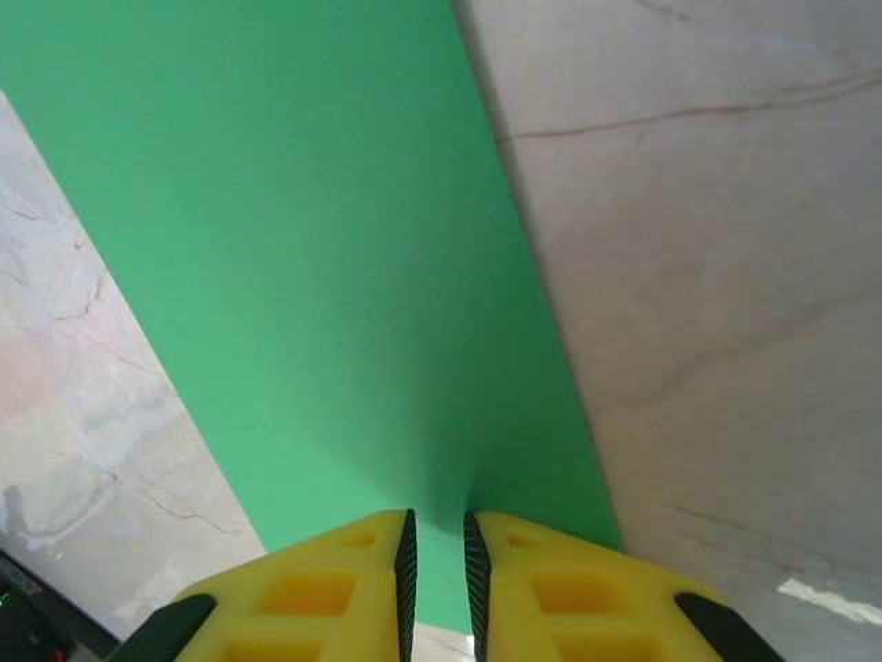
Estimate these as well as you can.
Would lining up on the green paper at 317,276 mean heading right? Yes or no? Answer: no
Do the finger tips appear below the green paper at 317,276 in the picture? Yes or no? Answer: yes
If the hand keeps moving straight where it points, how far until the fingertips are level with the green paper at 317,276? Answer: approximately 1.1 centimetres
